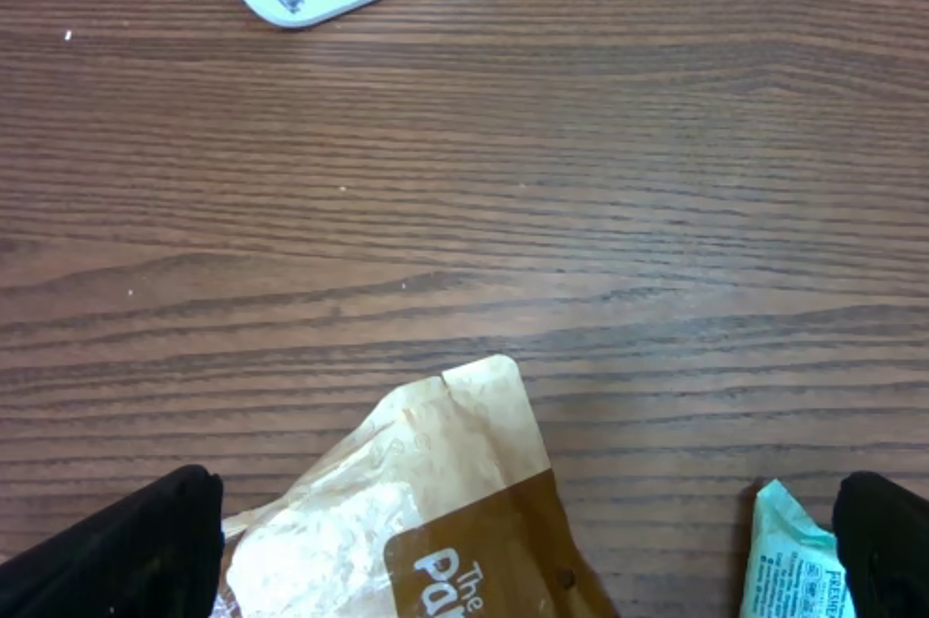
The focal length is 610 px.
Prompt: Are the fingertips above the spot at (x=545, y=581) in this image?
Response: yes

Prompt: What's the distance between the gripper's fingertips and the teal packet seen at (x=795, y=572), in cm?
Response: about 12.3 centimeters

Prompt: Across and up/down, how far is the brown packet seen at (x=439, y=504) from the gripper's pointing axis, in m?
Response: 0.034 meters to the left / 0.076 meters down

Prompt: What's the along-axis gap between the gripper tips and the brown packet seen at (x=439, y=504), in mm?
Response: about 75 millimeters

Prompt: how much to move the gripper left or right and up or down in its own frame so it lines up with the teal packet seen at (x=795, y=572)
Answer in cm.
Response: 7.4 centimeters to the right / 8.2 centimeters down

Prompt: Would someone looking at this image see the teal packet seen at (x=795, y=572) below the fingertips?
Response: yes

